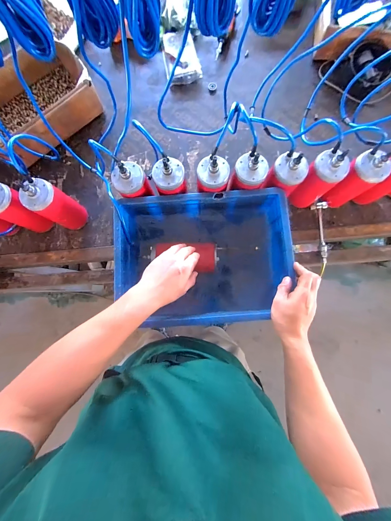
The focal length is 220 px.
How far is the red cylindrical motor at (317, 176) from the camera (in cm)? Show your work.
Opposite edges: (288, 200), (348, 152)
Physical size ≈ 19.4 cm
Size in the image = √((348 − 288)² + (200 − 152)²) = 77 px
Depth = focal length × physical size / size in the image = 220 × 19.4 / 77 = 55.4 cm
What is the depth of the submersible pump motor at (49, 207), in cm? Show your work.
Opposite edges: (19, 188), (87, 222)
Physical size ≈ 19.7 cm
Size in the image = √((87 − 19)² + (222 − 188)²) = 76 px
Depth = focal length × physical size / size in the image = 220 × 19.7 / 76 = 57.0 cm
